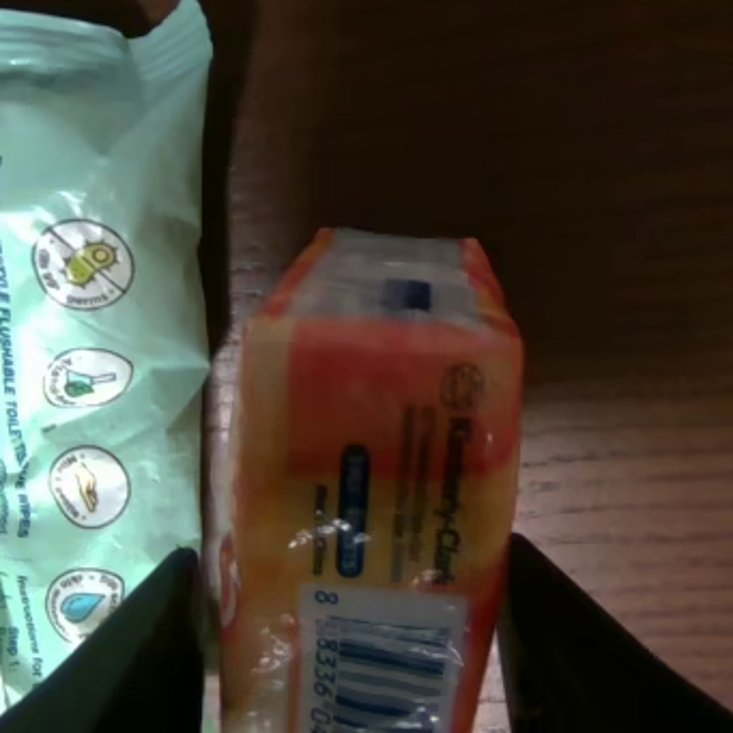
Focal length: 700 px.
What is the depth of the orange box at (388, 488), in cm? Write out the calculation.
Actual size ≈ 2.7 cm
Edges: (223, 477), (515, 498)
Size in the image = √((515 − 223)² + (498 − 477)²) = 293 px
Distance from the camera = focal length × actual size / size in the image = 700 × 2.7 / 293 = 6.5 cm
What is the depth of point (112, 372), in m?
0.100
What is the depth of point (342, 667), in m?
0.069
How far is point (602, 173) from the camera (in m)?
0.102
